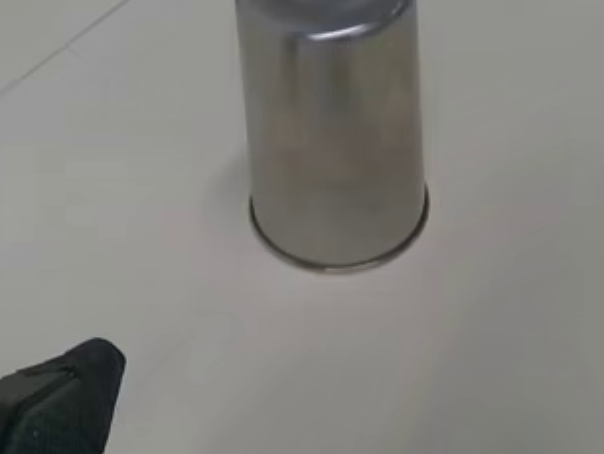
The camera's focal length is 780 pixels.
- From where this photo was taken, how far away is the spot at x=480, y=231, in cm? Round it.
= 25
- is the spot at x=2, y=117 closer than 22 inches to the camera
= yes
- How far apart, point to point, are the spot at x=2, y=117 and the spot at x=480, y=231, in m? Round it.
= 0.18
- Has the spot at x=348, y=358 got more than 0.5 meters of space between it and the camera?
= no
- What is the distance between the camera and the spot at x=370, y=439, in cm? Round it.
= 20
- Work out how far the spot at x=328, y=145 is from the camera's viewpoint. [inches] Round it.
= 9
